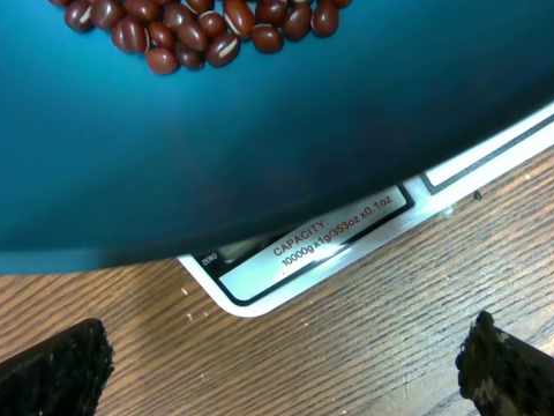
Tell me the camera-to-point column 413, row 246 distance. About 5.1 in
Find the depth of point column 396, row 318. About 5.4 in
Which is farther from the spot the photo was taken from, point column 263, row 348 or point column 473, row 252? Point column 263, row 348
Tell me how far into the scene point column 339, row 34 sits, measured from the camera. About 4.2 in
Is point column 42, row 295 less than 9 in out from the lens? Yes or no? Yes
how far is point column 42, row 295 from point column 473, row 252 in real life About 6.8 in
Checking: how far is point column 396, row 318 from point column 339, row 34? About 3.9 in
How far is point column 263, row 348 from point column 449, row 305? About 2.9 in
